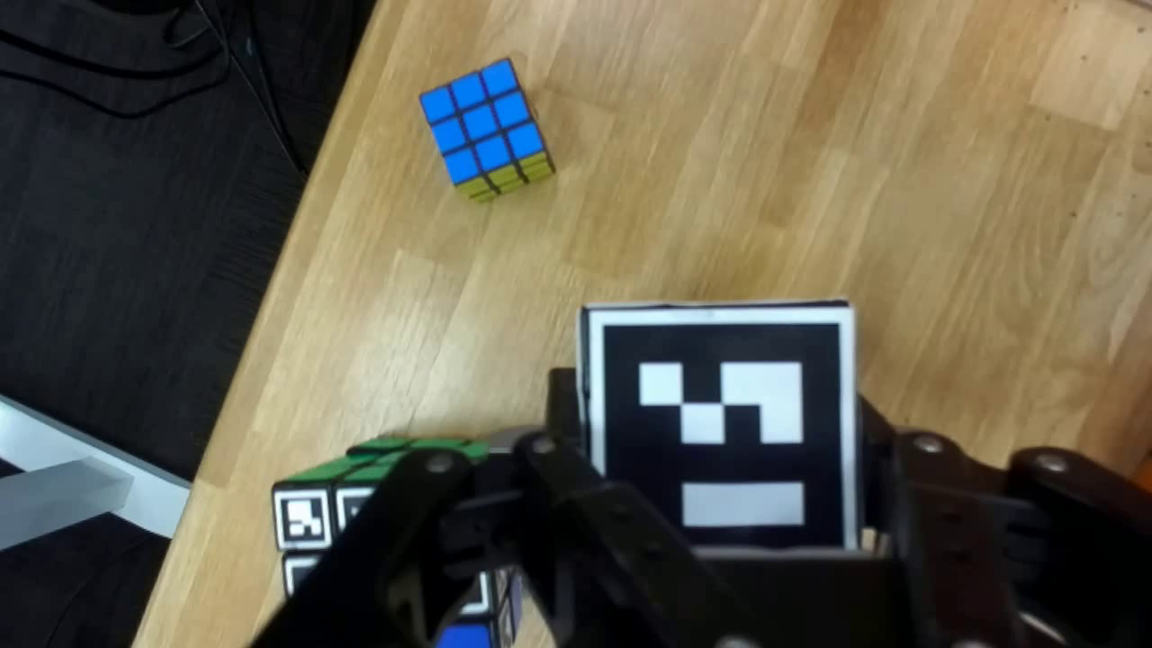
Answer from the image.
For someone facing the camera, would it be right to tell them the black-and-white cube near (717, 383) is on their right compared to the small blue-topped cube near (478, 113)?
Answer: no
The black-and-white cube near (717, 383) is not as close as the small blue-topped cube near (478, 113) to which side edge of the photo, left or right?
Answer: left
